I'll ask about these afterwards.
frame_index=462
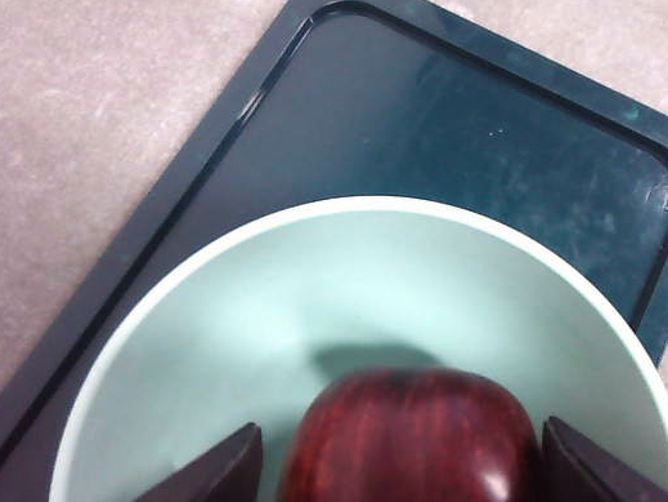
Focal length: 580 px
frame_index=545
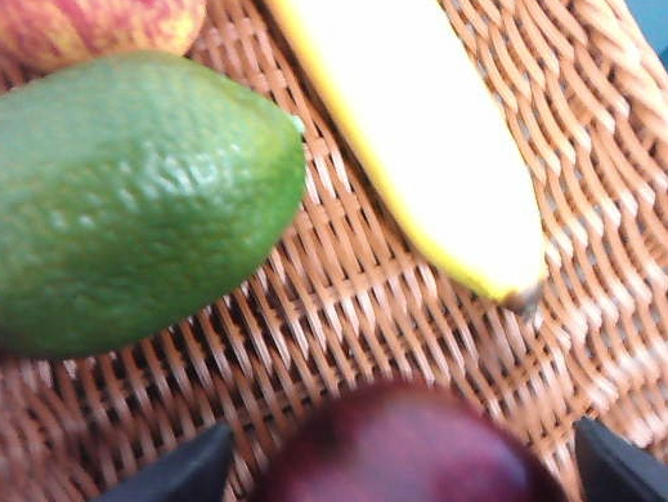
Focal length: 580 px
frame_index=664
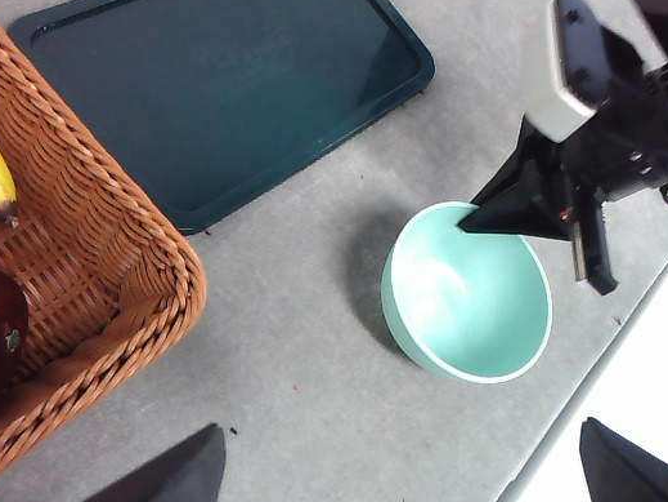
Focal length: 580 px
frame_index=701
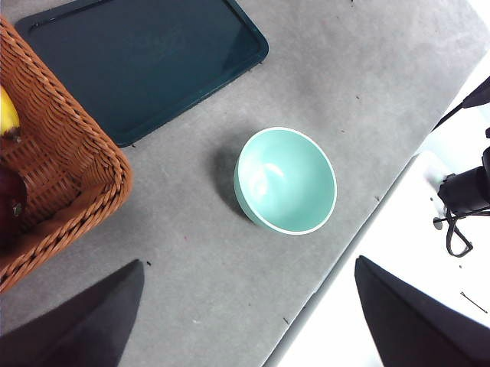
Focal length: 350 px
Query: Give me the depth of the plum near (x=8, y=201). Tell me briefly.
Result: Roughly 10.5 inches.
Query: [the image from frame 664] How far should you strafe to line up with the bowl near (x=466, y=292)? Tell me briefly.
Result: Just about 1.7 inches right.
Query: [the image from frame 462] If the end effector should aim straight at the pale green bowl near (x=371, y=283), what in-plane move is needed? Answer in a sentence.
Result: 0.4 inches left and 0.7 inches up should do it.
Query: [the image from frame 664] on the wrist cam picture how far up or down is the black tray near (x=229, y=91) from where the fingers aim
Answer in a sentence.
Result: The black tray near (x=229, y=91) is 2.4 inches up.
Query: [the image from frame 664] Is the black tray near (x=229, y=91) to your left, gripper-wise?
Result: Yes
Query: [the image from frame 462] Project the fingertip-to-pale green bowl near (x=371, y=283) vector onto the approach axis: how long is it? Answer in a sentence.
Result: It's 1.8 inches.
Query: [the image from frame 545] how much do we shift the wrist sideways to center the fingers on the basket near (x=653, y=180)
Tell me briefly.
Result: Probably 2.4 inches right.
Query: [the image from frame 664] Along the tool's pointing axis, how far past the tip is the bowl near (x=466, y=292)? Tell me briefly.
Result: About 11.7 inches.
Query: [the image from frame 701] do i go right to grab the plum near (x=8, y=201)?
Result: No
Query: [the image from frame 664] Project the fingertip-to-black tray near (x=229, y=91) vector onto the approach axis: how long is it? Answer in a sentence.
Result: The black tray near (x=229, y=91) is 12.5 inches ahead.
